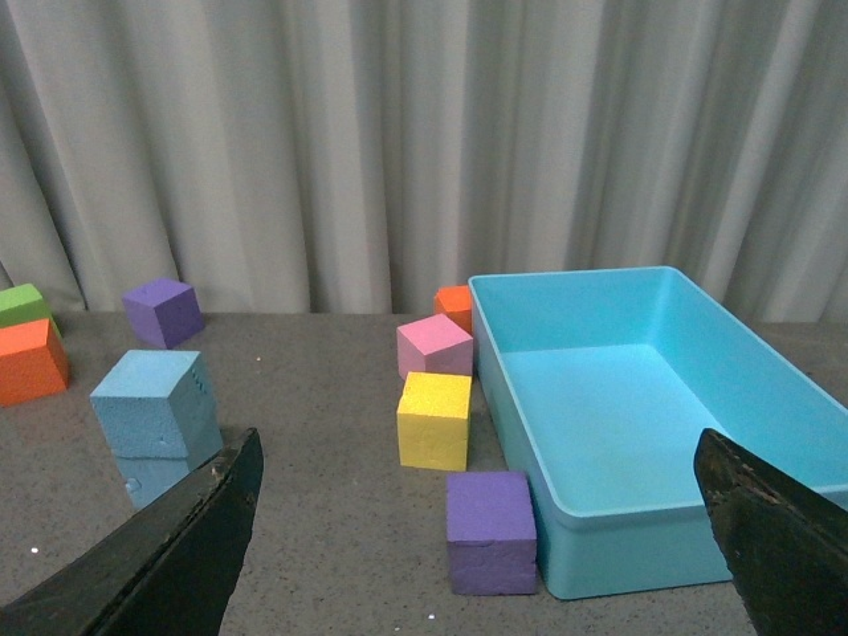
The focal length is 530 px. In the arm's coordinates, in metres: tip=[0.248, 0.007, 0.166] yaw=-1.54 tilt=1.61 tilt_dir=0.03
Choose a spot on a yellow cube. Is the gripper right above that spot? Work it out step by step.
Yellow cube: at (433, 410)
Spot straight below the gripper: below the image
Error right in the image: about -0.007 m
Error up in the image: about 0.277 m
Image right, in the arm's axes = (cos(yaw), sin(yaw)) = (cos(-1.54), sin(-1.54)) = (0.031, -1.000)
Image up, in the arm's axes = (-sin(yaw), cos(yaw)) = (1.000, 0.031)
Move = error right * image right + error up * image up = -0.007 * (0.031, -1.000) + 0.277 * (1.000, 0.031) = (0.277, 0.016) m
Target = tip + move = (0.248, 0.007) + (0.277, 0.016) = (0.525, 0.023) m
Distance to move = sqrt(0.277^2 + 0.016^2) = 0.277 m
Lined up (within 0.02 m)? 0.277 >= 0.02, so no
